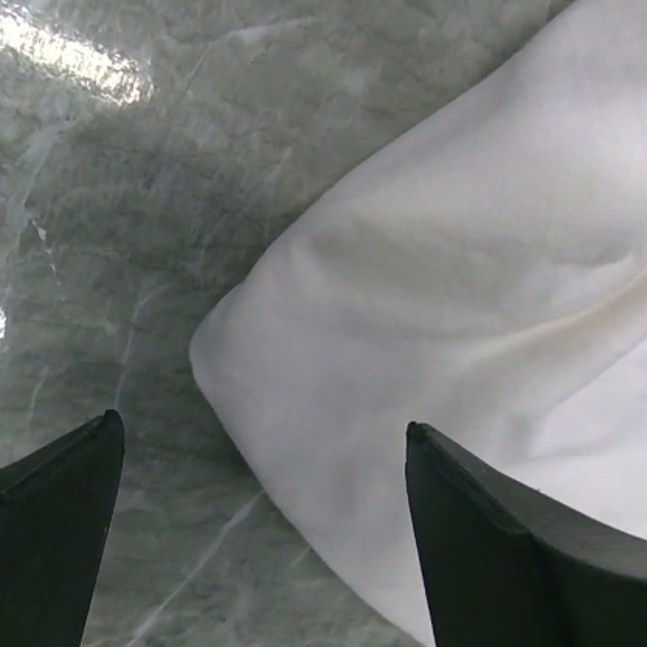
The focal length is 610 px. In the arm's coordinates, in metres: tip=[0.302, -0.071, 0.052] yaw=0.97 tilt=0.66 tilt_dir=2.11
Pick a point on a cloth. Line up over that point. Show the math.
Cloth: at (545, 280)
Going straight down, the gripper lands at: (227, 381)
Offset right in the image ≈ 0.091 m
Offset up in the image ≈ 0.031 m
Image right, in the arm's axes = (cos(yaw), sin(yaw)) = (cos(0.97), sin(0.97)) = (0.565, 0.825)
Image up, in the arm's axes = (-sin(yaw), cos(yaw)) = (-0.825, 0.565)
Move = offset right * image right + offset up * image up = 0.091 * (0.565, 0.825) + 0.031 * (-0.825, 0.565) = (0.026, 0.093) m
New position = tip + move = (0.302, -0.071) + (0.026, 0.093) = (0.328, 0.022) m
Distance to move = sqrt(0.026^2 + 0.093^2) = 0.097 m
Lined up to begin with (within 0.02 m)? 0.097 >= 0.02, so no
